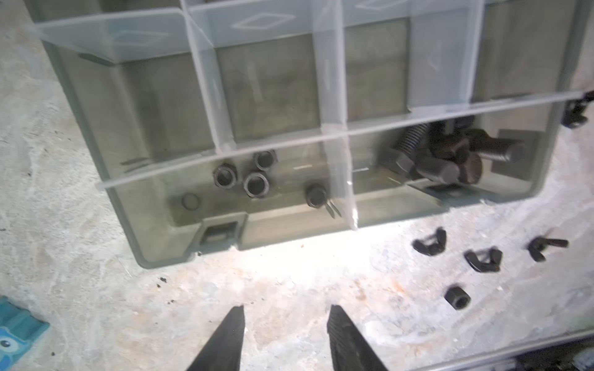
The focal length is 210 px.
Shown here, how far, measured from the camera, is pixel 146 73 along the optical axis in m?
0.146

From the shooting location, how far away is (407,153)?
0.168 metres

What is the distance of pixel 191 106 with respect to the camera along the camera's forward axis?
0.156 m

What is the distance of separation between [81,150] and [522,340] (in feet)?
1.770

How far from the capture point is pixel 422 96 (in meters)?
0.155

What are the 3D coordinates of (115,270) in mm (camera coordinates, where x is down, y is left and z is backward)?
(67, 163, -195)

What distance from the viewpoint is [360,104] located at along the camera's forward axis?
166 millimetres

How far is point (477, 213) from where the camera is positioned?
0.210 m

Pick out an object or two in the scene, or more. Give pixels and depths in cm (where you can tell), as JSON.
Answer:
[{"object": "screws", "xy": [450, 157], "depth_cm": 16.6}, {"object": "organiser case", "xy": [289, 233]}]

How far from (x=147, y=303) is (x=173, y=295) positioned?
0.091ft

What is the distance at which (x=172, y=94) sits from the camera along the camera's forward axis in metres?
0.152

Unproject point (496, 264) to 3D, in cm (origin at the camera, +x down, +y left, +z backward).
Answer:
(7.1, -22.6, -22.5)

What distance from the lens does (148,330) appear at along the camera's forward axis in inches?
8.68

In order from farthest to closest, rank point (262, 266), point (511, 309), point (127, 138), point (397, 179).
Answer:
1. point (511, 309)
2. point (262, 266)
3. point (397, 179)
4. point (127, 138)

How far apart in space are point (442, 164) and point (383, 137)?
47 mm

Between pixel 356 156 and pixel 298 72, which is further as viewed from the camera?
pixel 356 156

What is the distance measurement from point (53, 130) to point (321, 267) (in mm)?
246

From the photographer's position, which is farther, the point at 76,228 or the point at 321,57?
the point at 76,228
